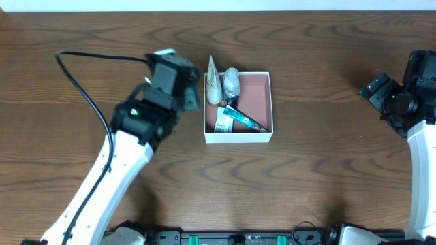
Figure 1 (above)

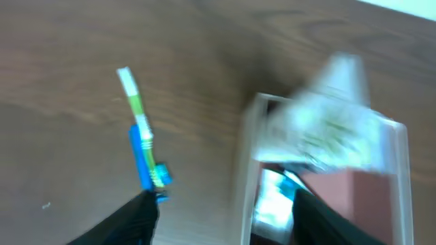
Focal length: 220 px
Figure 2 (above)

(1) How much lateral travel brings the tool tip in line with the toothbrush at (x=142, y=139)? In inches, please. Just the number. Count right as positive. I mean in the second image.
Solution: -4.4
